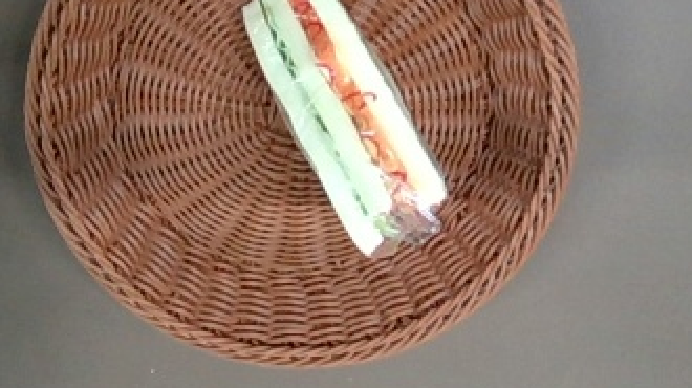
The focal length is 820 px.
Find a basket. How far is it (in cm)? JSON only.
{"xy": [137, 212], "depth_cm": 48.7}
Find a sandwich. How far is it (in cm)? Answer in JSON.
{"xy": [340, 110], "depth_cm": 38.4}
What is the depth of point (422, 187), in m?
0.364
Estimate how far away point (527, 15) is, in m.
0.410
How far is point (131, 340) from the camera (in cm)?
54.4
